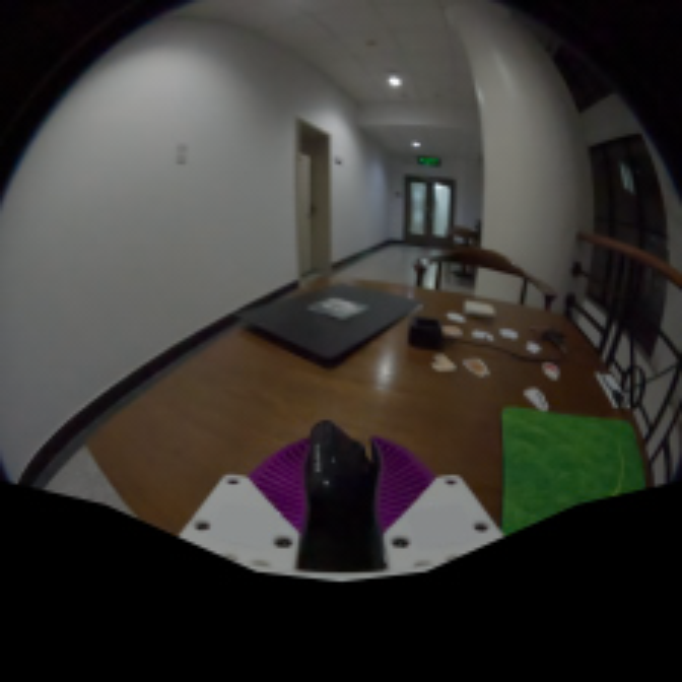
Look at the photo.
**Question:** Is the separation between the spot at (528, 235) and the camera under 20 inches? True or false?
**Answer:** false

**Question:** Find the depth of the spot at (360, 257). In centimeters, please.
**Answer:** 482.2 centimeters

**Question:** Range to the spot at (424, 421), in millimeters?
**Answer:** 250 millimeters

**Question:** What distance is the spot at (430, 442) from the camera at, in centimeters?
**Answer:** 22.4 centimeters

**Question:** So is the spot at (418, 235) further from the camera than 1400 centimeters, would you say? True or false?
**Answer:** false

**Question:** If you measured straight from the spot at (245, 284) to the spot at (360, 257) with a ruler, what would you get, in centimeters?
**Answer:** 304.9 centimeters

